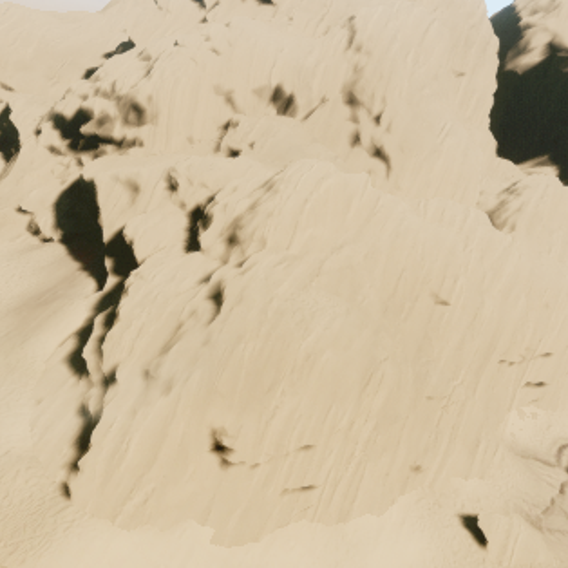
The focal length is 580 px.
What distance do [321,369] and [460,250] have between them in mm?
19048

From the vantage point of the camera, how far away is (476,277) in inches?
1653

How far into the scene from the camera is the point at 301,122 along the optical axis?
52686 mm

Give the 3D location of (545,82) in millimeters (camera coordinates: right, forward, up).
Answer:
(26113, 63732, 19482)

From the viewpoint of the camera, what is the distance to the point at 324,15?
56.8 m

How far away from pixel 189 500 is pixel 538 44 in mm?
57068

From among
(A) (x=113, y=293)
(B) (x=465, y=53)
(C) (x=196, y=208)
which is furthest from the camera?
(B) (x=465, y=53)

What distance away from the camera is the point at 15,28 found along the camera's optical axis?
225 ft

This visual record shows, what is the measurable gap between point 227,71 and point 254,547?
37.7m

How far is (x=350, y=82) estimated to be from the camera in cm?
5294

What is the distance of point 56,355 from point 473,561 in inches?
1082

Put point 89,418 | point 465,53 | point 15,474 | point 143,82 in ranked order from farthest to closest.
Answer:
point 465,53 → point 143,82 → point 89,418 → point 15,474

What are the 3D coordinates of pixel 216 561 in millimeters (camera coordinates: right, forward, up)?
(-3254, 25721, -13294)

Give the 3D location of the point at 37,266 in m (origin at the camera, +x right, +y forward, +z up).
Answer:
(-19.40, 45.50, 1.07)

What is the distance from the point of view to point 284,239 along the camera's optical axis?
1341 inches

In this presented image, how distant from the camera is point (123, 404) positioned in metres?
28.3

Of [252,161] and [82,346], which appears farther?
[252,161]

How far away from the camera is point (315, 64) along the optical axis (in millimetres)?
52012

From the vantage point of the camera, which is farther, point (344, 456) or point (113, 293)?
point (113, 293)

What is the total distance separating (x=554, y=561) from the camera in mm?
32649

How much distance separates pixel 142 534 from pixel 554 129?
58.8m

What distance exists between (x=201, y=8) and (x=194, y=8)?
72 centimetres

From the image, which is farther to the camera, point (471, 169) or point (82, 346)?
point (471, 169)
